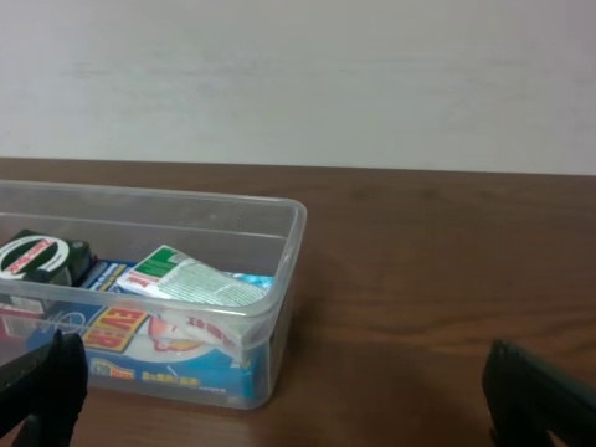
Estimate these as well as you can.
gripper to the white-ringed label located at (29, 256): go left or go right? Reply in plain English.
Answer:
With the gripper as reference, the white-ringed label located at (29, 256) sits to the left.
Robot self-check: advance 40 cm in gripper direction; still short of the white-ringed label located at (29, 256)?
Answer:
Nope
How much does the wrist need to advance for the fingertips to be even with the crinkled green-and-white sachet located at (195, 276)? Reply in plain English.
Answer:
The crinkled green-and-white sachet located at (195, 276) lies ahead of the gripper tips, along the gripper axis, by 181 mm.
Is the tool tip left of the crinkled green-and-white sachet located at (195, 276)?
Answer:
Nope
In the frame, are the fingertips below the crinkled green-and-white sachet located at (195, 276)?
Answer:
Yep.
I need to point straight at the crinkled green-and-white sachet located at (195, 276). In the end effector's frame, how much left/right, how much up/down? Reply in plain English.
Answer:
The in-plane displacement from the gripper axis to the crinkled green-and-white sachet located at (195, 276) amounts to 67 mm left and 89 mm down.
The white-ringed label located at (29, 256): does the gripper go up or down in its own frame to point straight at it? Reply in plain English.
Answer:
To aim directly at the white-ringed label located at (29, 256), the end effector must shift, in its own frame, down.
